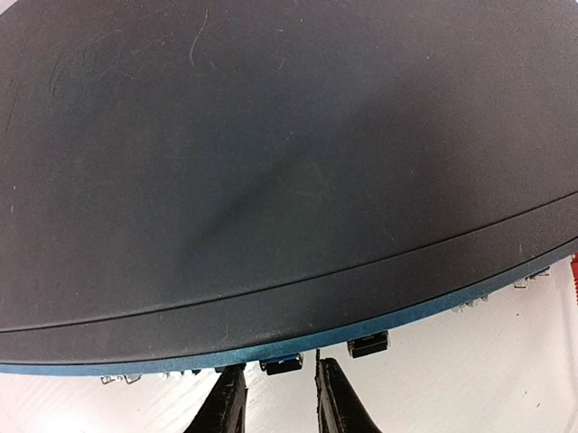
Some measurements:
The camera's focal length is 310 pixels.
Taking 6.8 centimeters as the threshold, is the switch located at (271, 162) beyond it from the camera? Yes or no?
Answer:
yes
Tell me the distance from the viewpoint to the plug located at (283, 364). Give it in centimetres.
Answer:
9.2 centimeters
Looking at this photo, what's the depth of the spot at pixel (224, 218), in centimetres?
Answer:
9.4 centimeters
The spot at pixel (91, 178) is how far from the camera, in centimetres?
Answer:
10.4 centimeters
What's the distance from my viewpoint to the spot at pixel (200, 311), in centimetres?
Answer:
8.9 centimeters
Depth check: is the spot at pixel (180, 380) in front of the spot at pixel (185, 164) from the camera's point of view? Yes or no?
Answer:
no
what depth is the spot at pixel (333, 59) at
Give it in centimetres.
Answer:
10.0 centimeters
Quick one: depth of the spot at pixel (265, 148), in centimetres?
Answer:
9.6 centimeters
